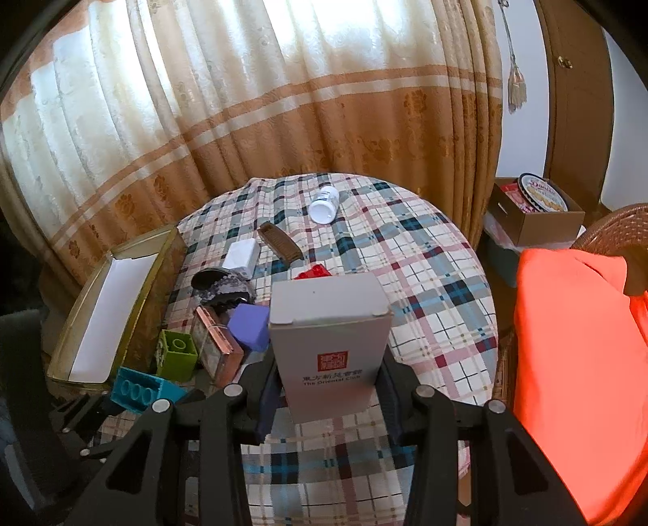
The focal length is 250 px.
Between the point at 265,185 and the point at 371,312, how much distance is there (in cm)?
43.6

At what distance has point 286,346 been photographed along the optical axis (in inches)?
3.25

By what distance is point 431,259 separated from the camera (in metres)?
0.225

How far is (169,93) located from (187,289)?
0.549 m

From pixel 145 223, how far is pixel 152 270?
60.1 cm

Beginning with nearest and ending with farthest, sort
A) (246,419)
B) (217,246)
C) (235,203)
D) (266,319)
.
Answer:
(246,419) → (266,319) → (217,246) → (235,203)

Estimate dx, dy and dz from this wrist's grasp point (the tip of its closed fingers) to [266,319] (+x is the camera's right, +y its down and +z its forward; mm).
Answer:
(-54, -1, 83)

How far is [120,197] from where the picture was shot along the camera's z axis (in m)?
0.565

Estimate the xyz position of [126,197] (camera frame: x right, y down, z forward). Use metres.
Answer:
(-0.655, -0.265, 0.586)

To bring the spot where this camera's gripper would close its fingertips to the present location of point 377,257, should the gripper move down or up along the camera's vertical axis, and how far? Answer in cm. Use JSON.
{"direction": "up", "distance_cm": 5.8}

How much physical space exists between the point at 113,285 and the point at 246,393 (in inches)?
17.32

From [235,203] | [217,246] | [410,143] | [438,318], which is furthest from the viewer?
[410,143]

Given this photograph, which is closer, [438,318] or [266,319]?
[438,318]

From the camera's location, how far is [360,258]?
0.837 feet

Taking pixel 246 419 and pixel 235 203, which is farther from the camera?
pixel 235 203

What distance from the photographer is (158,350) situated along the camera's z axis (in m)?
0.191

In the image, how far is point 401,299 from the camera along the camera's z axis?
0.206 meters

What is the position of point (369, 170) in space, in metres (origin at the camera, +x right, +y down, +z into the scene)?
(0.129, -0.328, 0.695)

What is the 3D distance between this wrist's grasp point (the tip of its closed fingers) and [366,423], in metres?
0.064

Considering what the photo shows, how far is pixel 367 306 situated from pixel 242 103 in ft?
2.008

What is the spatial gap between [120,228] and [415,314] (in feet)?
2.878

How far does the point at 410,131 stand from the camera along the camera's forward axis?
63.2cm

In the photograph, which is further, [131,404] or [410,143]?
[410,143]

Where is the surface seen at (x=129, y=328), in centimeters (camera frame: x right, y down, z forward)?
(-21.2, 5.3, 20.1)

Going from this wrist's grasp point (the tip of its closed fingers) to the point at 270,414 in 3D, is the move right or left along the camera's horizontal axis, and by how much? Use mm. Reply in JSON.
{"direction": "left", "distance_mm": 22}

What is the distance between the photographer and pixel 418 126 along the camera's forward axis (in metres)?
0.618

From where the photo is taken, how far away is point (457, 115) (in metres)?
0.507
